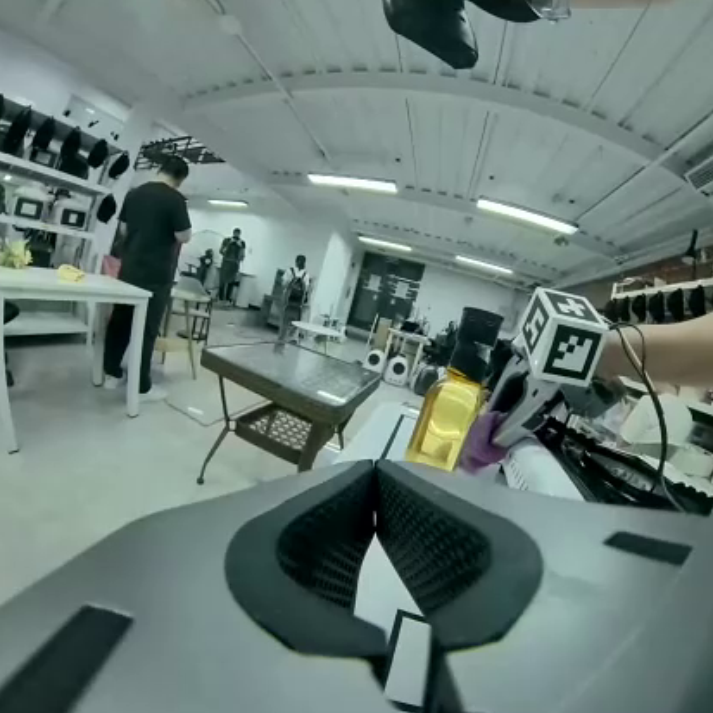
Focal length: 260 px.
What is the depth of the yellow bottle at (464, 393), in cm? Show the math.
Actual span ≈ 3.7 cm
Endpoints: (439, 382), (482, 401)
Apparent span = sqrt((482 - 439)^2 + (401 - 382)^2) = 47 px
Distance = focal length * actual span / apparent span = 260 * 3.7 / 47 = 20.5 cm
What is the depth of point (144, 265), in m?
1.260
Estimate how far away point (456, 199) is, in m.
3.584
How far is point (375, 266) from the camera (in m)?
5.473
